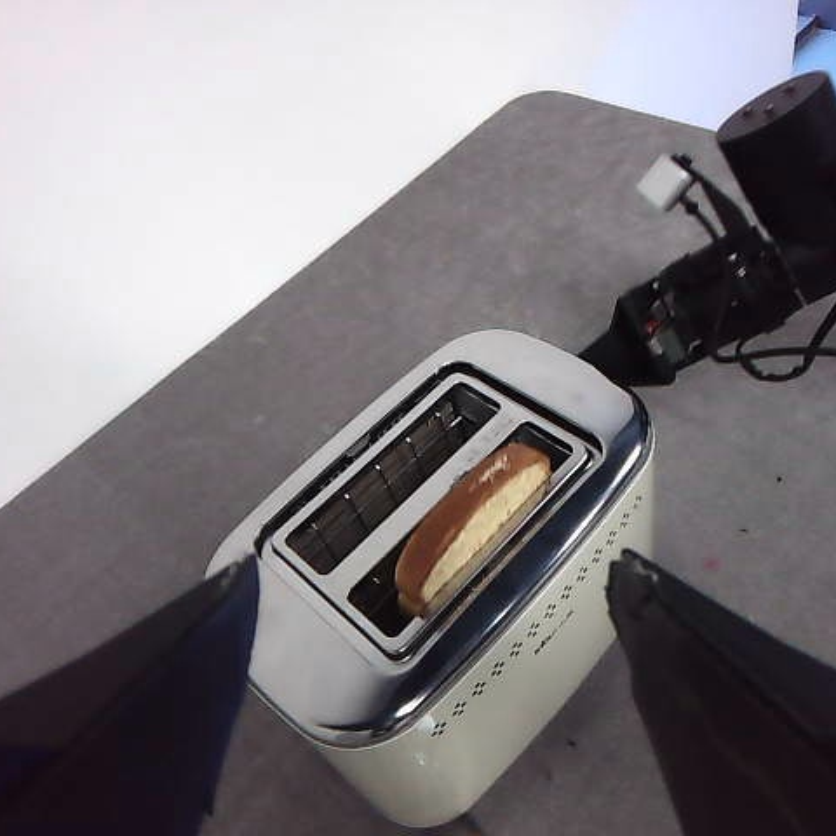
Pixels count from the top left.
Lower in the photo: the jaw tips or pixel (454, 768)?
pixel (454, 768)
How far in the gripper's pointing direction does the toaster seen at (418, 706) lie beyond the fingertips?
17.5 cm
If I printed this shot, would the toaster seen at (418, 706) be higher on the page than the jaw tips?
no
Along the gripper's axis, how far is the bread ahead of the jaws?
24.4 cm
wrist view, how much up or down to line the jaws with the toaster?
down: 17.5 cm
